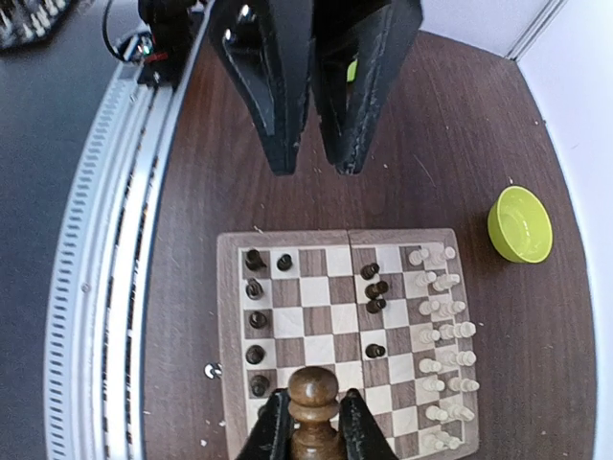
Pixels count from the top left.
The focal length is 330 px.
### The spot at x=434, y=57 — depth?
About 545mm.

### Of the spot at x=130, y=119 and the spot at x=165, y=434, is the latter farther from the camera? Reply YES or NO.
NO.

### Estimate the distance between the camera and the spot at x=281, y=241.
About 345mm.

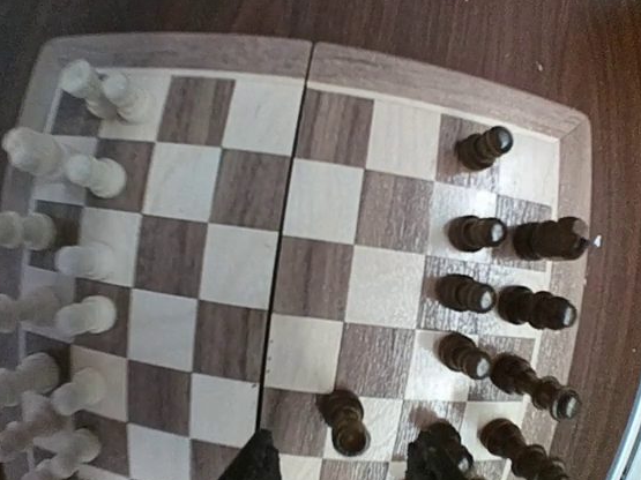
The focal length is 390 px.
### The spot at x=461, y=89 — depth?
About 156mm.

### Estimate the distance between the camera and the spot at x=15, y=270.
About 146mm.

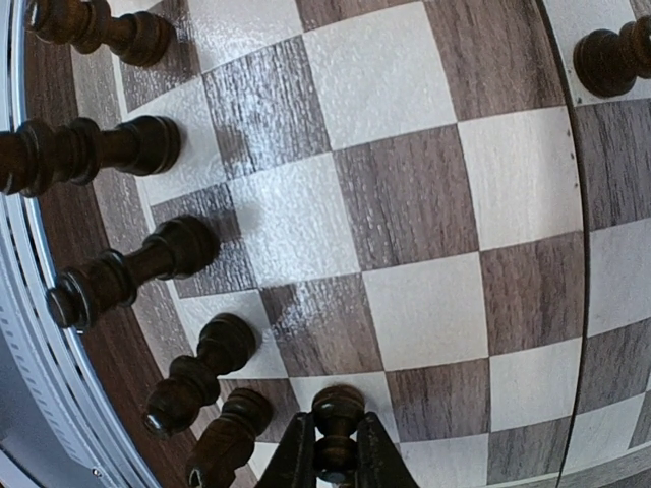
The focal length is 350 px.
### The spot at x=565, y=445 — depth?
About 85mm.

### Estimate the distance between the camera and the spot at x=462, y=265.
About 79mm.

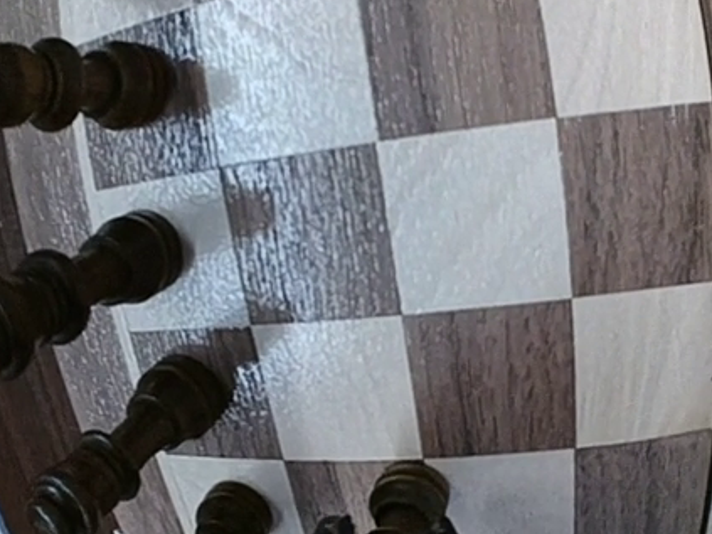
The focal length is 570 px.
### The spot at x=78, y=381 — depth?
About 124mm.

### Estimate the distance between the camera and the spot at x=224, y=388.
About 114mm.

